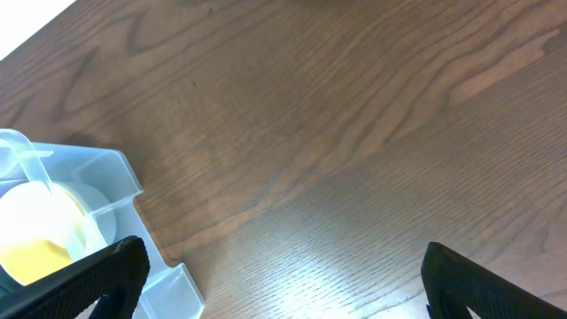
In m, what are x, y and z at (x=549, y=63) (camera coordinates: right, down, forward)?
(0.270, -0.095, 0.286)

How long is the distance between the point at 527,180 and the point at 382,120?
160mm

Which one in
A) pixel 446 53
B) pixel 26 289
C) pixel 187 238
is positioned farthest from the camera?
pixel 187 238

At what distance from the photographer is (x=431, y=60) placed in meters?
0.302

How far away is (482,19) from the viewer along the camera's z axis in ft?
0.960

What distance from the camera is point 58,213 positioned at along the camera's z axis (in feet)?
0.757

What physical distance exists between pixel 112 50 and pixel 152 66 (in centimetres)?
5.9

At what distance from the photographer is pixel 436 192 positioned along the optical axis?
0.310 metres

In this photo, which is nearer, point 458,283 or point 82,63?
point 458,283

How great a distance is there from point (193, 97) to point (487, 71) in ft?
1.059

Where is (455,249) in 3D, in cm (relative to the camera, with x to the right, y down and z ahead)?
(19.1, 9.9, 31.1)

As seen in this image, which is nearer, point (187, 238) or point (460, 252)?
point (460, 252)

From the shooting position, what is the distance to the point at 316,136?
0.325 meters

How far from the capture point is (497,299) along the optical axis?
6.1 cm

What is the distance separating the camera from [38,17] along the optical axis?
0.363 m

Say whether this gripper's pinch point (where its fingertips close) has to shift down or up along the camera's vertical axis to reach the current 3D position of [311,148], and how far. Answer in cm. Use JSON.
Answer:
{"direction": "up", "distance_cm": 4.6}

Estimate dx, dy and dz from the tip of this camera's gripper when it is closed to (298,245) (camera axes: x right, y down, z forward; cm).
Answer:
(2.0, 6.8, 24.2)

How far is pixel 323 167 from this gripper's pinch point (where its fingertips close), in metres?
0.238

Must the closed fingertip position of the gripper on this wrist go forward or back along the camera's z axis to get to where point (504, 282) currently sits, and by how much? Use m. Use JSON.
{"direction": "back", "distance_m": 0.029}

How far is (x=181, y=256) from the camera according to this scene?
1.180 ft

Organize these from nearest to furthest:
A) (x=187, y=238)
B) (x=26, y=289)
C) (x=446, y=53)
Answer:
(x=26, y=289) → (x=446, y=53) → (x=187, y=238)

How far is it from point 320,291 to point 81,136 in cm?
35.8

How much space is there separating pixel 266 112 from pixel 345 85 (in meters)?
0.094

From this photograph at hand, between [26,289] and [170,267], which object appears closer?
[26,289]

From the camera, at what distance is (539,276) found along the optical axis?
30.1 centimetres

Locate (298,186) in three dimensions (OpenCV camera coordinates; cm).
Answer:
(2.0, 3.2, 33.2)

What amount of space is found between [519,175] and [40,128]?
0.576 m
